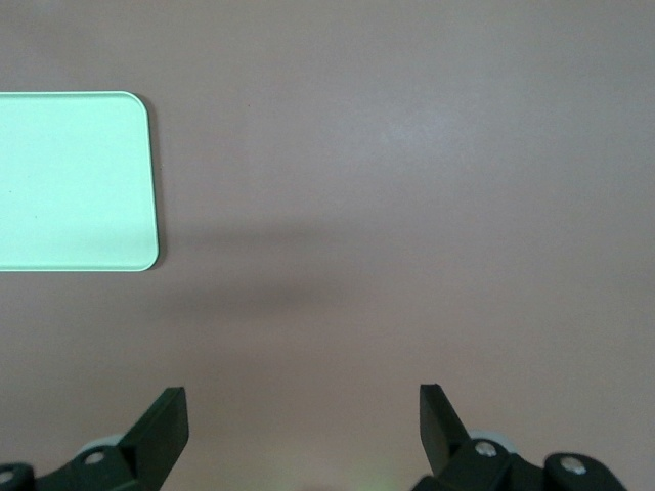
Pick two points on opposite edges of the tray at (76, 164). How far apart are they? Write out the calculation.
Actual size: about 26.9 cm
Edges: (79, 92), (79, 270)
Size in the image = 270 - 92 = 178 px
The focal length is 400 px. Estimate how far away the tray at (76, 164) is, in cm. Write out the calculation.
Distance from the camera = focal length * actual size / size in the image = 400 * 26.9 / 178 = 60.4 cm
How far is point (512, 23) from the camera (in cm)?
53.8
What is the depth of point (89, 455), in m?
0.10
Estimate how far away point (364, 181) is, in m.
0.58
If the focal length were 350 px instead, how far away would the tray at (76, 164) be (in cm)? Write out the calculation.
Distance from the camera = focal length * actual size / size in the image = 350 * 26.9 / 178 = 52.9 cm
